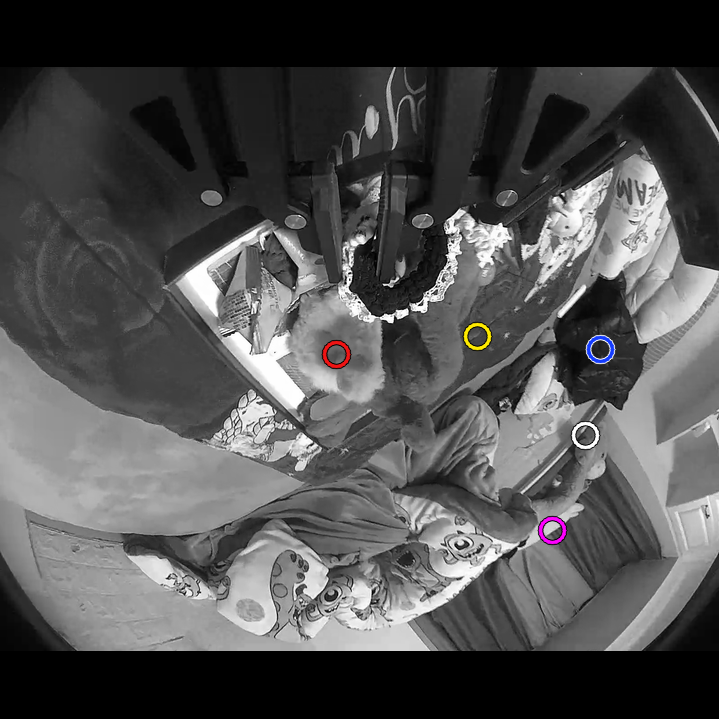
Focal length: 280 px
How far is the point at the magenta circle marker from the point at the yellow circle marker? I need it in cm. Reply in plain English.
I'd say 160.3 cm.

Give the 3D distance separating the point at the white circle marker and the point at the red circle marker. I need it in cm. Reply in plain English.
Roughly 146.9 cm.

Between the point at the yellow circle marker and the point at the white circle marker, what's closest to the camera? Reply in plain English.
the point at the yellow circle marker

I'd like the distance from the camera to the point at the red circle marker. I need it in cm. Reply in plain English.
Around 17.5 cm.

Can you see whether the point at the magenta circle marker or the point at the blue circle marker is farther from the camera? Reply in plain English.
That would be the point at the magenta circle marker.

